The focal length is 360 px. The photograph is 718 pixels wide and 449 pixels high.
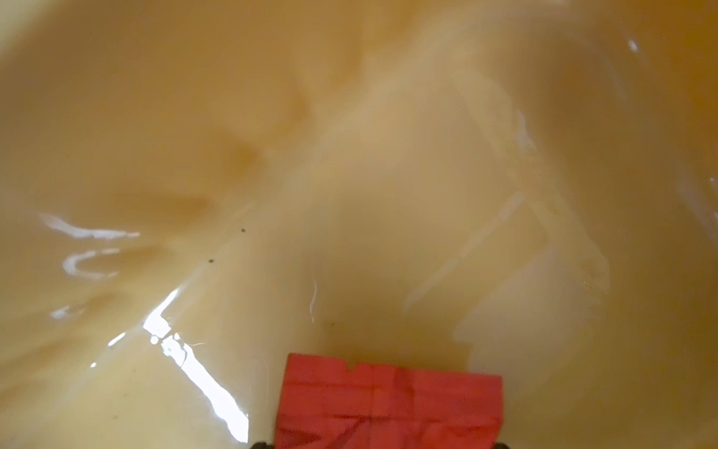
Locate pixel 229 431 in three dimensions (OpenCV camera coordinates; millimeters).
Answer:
(-36, 55, 97)

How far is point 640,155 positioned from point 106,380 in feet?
0.499

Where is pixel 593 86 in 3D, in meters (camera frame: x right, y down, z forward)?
(0.058, -0.031, 0.089)

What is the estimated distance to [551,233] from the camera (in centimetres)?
9.5

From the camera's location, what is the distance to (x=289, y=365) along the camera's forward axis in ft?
0.264

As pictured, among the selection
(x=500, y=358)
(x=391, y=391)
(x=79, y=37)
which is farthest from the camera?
(x=500, y=358)

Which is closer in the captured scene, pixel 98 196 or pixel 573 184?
pixel 98 196

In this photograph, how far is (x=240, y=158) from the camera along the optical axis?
0.087 metres

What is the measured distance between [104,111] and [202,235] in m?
0.037

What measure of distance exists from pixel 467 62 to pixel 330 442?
0.087 metres

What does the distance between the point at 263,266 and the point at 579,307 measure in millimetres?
88

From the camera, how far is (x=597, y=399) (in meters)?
0.099

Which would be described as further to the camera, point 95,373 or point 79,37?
point 95,373

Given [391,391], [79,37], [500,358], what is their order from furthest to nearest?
[500,358]
[391,391]
[79,37]

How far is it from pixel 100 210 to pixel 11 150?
19mm

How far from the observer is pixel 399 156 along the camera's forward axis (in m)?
0.091

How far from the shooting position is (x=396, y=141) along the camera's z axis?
0.298ft

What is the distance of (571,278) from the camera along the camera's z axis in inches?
3.78

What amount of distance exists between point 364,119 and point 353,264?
0.034 meters

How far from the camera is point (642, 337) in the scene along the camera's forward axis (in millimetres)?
98

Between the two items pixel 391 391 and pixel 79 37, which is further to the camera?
pixel 391 391

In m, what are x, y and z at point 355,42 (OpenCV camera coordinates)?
(-0.001, -0.037, 0.083)

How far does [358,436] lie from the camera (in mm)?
74
